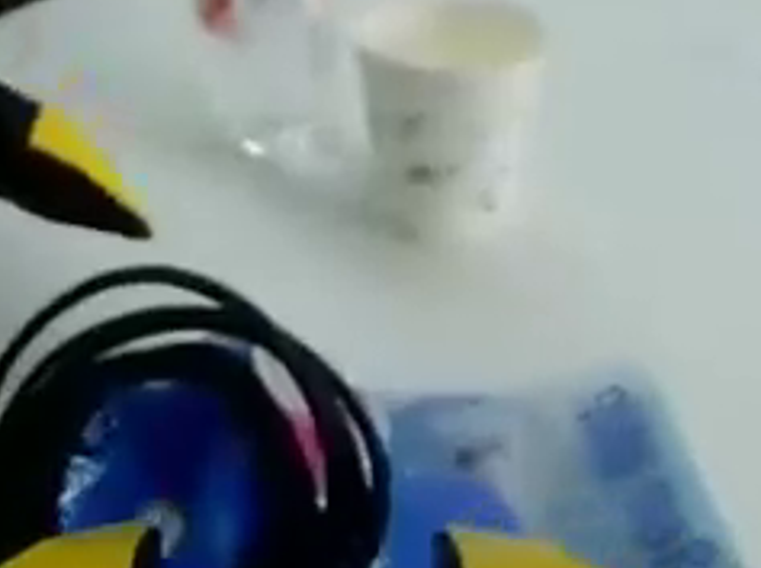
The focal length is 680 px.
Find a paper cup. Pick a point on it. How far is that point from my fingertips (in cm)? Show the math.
Where the fingertips would meet: at (345, 516), depth: about 12.8 cm
Paper cup: at (444, 152), depth: about 23.1 cm
Forward = object depth - fingertip depth = 23.1 - 12.8 = 10.3 cm
Right of the fingertips: about 4.2 cm
Down from the fingertips: about -8.5 cm
Total distance = sqrt(forward^2 + right^2 + down^2) = sqrt(10.3^2 + 4.2^2 + (-8.5)^2) = 14.0 cm
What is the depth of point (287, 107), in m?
0.313
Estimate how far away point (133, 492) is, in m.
0.168
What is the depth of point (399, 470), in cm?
17.8
